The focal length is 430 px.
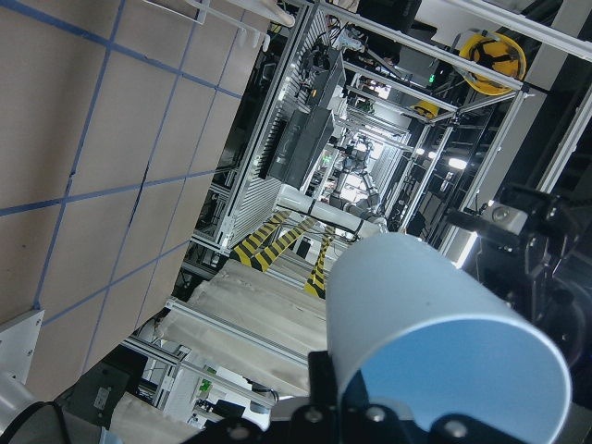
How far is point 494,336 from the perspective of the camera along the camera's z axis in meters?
0.15

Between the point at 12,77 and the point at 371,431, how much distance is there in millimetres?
532

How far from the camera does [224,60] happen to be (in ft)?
3.39

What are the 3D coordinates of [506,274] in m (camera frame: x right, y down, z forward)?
(0.109, 0.026, 0.224)

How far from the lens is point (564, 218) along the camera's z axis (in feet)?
0.71

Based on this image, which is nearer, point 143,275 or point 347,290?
point 347,290

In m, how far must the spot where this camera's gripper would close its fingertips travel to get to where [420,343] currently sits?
0.04

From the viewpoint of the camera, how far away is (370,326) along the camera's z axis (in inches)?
5.04

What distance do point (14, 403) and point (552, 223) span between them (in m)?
0.69

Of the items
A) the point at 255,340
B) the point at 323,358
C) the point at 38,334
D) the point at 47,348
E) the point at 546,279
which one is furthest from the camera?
the point at 255,340

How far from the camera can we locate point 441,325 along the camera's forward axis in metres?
0.16

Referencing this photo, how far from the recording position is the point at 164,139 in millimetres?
899

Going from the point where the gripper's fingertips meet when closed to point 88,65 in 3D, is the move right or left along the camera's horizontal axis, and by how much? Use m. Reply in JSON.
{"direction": "left", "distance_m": 0.295}

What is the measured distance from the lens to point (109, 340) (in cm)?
107.7

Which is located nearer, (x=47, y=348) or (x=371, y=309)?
(x=371, y=309)

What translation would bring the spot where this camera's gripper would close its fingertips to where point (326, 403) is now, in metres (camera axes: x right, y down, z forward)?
(-0.004, -0.007, -0.039)

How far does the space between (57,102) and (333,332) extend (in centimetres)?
55.1

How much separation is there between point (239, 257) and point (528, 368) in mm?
1963

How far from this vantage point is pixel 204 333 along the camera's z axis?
225.5 cm

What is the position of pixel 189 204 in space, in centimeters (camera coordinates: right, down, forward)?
(-31.6, -5.4, 124.0)

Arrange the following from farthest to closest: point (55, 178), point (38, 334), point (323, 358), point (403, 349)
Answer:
point (38, 334) → point (55, 178) → point (403, 349) → point (323, 358)

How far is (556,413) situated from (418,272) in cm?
6.3

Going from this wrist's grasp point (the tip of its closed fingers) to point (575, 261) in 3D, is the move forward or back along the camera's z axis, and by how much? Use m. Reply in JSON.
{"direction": "forward", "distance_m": 0.092}

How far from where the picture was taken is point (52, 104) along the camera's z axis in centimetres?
54.2

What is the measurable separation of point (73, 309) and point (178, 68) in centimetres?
50.9

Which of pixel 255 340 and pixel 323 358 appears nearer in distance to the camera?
pixel 323 358

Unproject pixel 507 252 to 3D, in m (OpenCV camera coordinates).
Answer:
(0.106, 0.015, 0.218)
